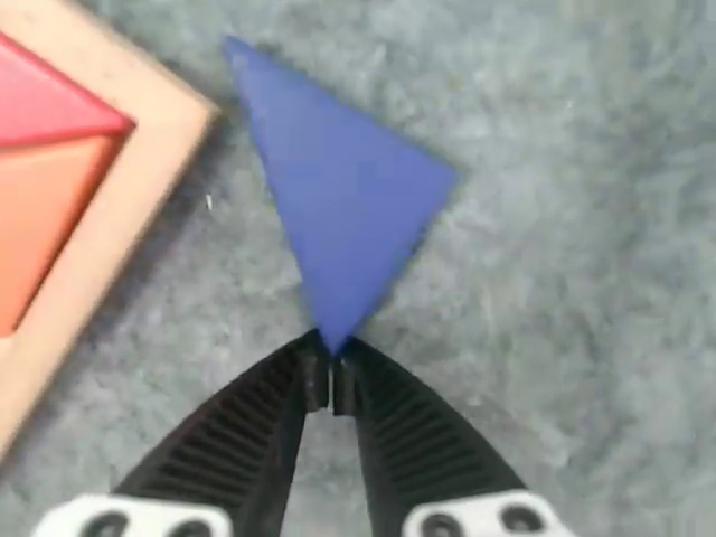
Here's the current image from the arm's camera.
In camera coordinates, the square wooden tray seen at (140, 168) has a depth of 4.0 inches.
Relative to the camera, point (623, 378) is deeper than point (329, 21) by 1.4 inches.
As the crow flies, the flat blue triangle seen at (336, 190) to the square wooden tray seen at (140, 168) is 1.6 inches.
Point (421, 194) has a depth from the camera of 4.3 inches.
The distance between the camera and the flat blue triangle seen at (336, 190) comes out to 4.2 inches.
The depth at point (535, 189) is 4.6 inches.
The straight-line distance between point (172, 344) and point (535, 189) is 3.7 inches.
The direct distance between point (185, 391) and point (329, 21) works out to 3.7 inches.
